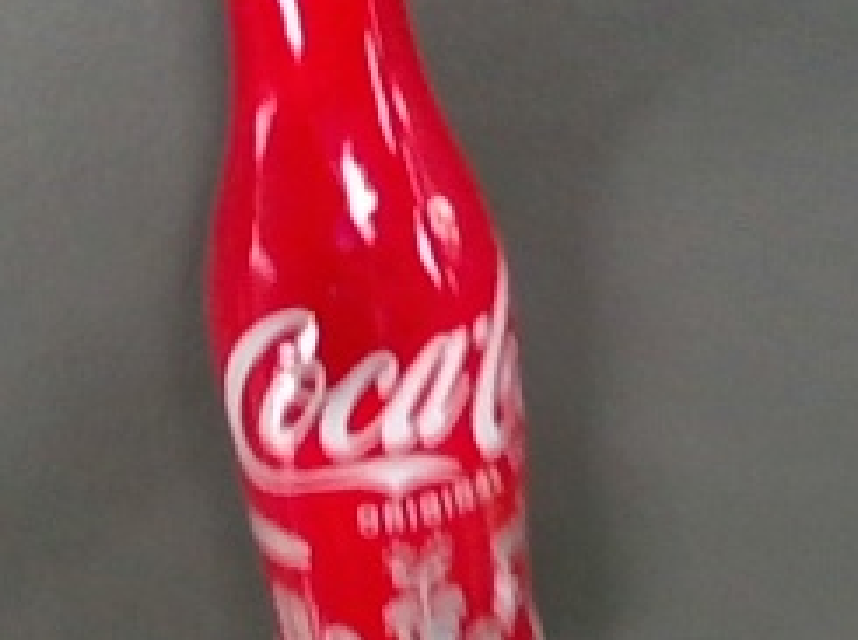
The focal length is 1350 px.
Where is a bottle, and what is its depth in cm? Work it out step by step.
Position in the image: (362, 330)
Edges: (218, 363), (510, 328)
Size in the image = sqrt((510 - 218)^2 + (363 - 328)^2) = 294 px
True size: about 4.6 cm
Depth = focal length * true size / size in the image = 1350 * 4.6 / 294 = 21.1 cm
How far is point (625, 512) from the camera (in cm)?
28.2
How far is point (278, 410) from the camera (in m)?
0.206
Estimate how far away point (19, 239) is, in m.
0.252
